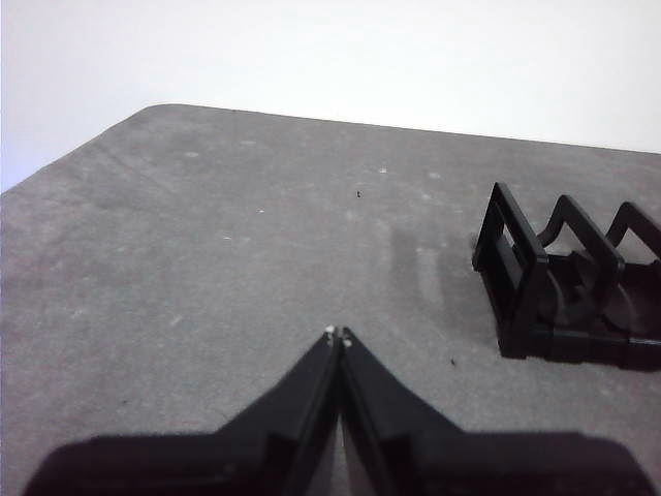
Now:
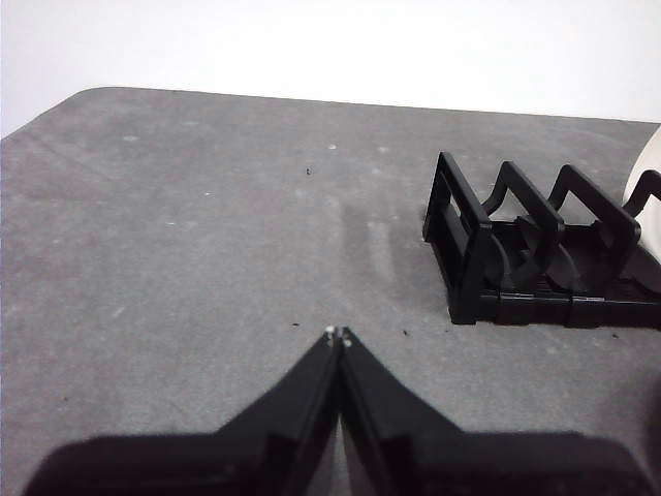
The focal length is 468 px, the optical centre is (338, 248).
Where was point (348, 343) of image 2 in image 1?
on the gripper
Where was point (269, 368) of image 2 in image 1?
hidden
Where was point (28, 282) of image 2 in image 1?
[94, 287]
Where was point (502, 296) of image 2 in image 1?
[555, 331]
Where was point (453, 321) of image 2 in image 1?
[503, 354]
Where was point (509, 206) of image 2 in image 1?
[565, 239]
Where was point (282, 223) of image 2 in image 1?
[332, 244]
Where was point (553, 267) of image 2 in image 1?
[610, 306]
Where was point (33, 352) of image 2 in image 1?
[97, 354]
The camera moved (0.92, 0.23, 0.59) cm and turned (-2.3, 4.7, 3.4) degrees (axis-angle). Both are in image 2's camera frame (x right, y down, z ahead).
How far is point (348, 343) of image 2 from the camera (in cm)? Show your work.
In image 1: it moves with the camera, so can't triangulate
Depth by eye ≈ 11.8 cm
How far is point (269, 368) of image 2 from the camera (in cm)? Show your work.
In image 1: hidden, so can't triangulate
Depth by eye ≈ 27.5 cm
